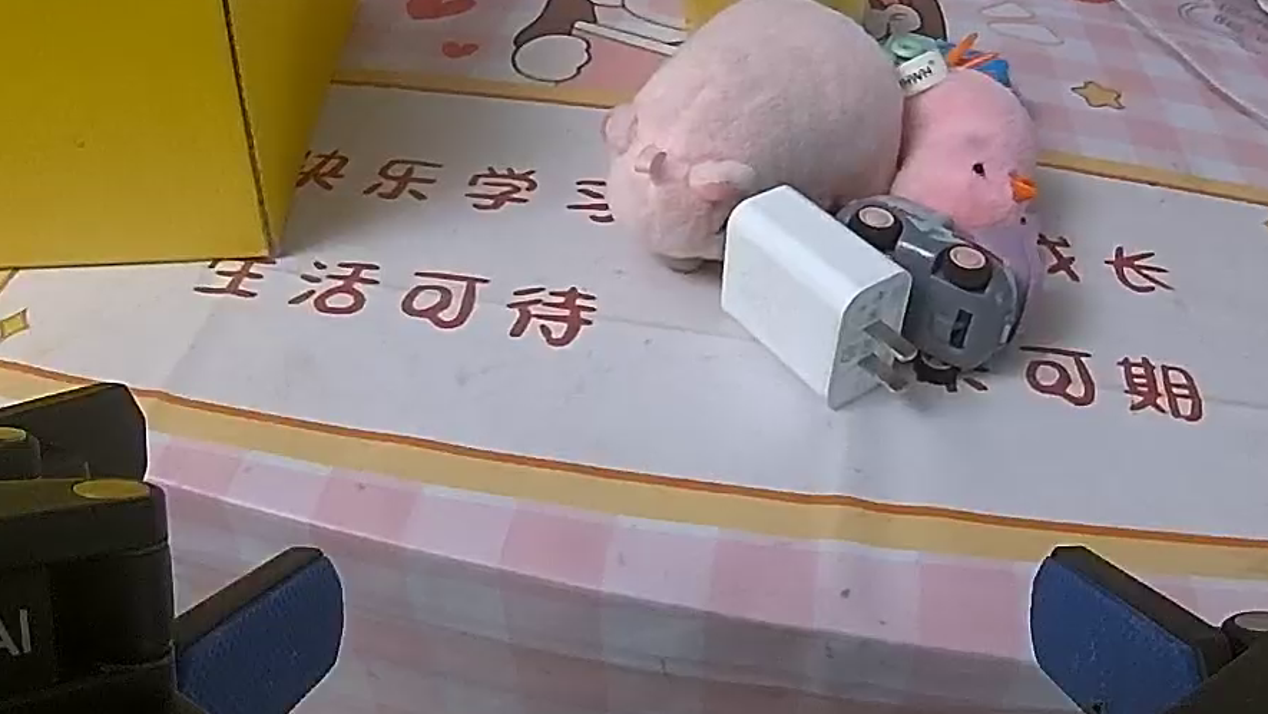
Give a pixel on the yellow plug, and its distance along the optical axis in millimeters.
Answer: no yellow plug visible
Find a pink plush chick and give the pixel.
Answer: (x=972, y=161)
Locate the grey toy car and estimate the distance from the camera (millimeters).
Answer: (x=936, y=283), 311 millimeters
